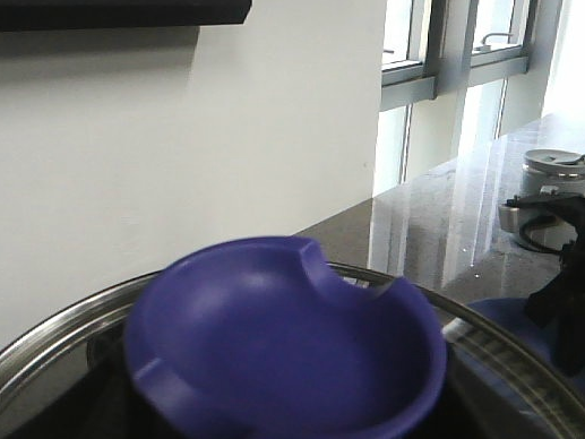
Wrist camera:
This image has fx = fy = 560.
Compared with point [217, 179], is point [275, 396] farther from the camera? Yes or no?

No.

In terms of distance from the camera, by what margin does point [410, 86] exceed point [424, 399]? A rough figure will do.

57 in.

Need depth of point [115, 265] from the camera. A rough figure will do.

22 in.

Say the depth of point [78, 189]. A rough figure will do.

20 in.

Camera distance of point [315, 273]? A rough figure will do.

5 in.

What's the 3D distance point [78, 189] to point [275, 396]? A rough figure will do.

18 in.

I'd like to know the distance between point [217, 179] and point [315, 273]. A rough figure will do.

21 in.

